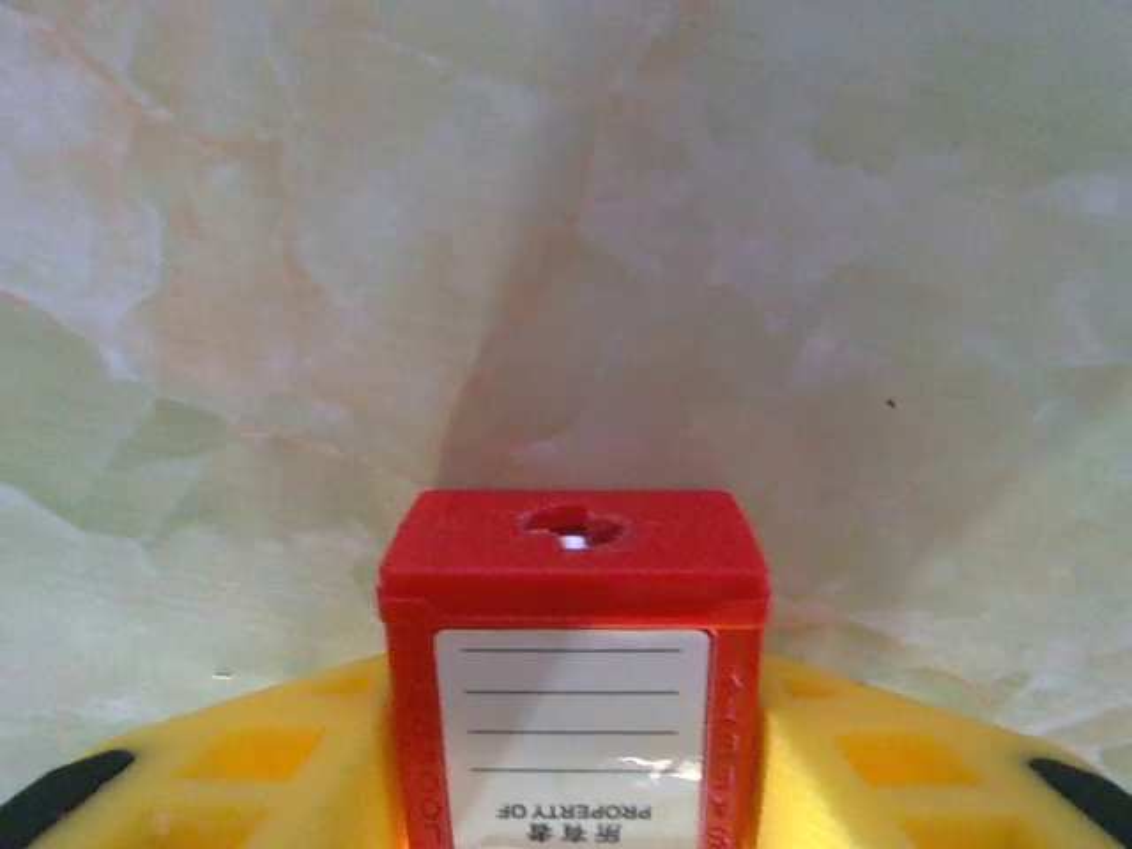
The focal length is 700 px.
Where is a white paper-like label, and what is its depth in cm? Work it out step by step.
Position in the image: (572, 726)
Opposite edges: (444, 739), (703, 739)
Size in the image = 703 - 444 = 259 px
Actual size ≈ 2.6 cm
Distance from the camera = focal length · actual size / size in the image = 700 · 2.6 / 259 = 7.0 cm
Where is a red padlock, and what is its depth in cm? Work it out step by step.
Position in the image: (575, 632)
Opposite edges: (391, 669), (757, 669)
Size in the image = 757 - 391 = 366 px
Actual size ≈ 3.6 cm
Distance from the camera = focal length · actual size / size in the image = 700 · 3.6 / 366 = 6.9 cm
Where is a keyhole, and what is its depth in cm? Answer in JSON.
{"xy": [579, 529], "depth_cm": 7.8}
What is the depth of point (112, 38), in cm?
7.0
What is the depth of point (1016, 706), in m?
0.092
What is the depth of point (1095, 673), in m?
0.090
